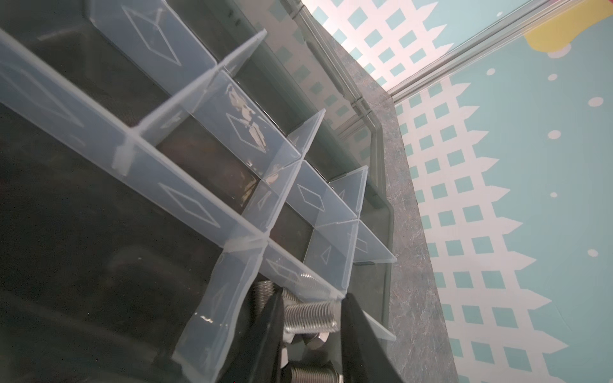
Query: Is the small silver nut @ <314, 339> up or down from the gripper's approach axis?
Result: Down.
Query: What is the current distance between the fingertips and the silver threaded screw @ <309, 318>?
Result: Roughly 46 mm.
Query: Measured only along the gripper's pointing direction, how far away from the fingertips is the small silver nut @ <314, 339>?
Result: Roughly 38 mm.
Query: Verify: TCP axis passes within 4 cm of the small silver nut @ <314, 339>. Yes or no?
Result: No.
